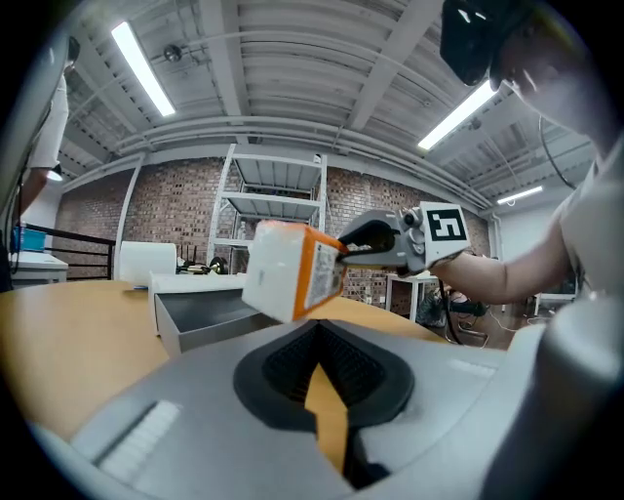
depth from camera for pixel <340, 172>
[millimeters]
roughly 2166 mm

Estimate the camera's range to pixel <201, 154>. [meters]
roughly 1.702 m

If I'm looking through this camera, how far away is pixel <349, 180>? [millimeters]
roughly 2182 mm

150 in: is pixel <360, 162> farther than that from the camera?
no

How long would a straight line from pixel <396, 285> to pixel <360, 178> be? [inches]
roughly 71.3 in

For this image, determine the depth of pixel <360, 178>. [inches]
roughly 87.5 in

